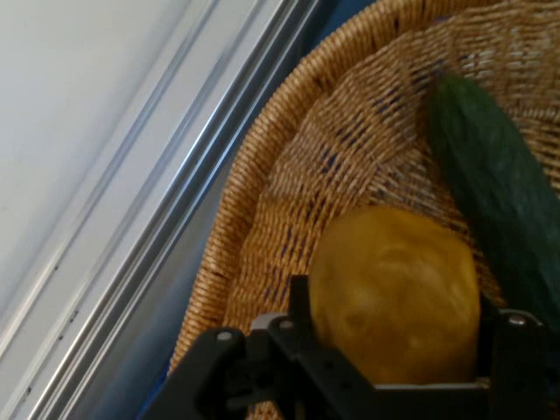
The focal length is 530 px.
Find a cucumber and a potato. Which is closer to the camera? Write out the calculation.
Cucumber: at (499, 185), depth ≈ 24.1 cm
Potato: at (394, 292), depth ≈ 13.6 cm
Comparison: 13.6 < 24.1
Closer: potato
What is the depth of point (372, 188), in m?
0.286
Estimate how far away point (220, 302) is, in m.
0.256
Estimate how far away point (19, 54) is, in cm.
37.8
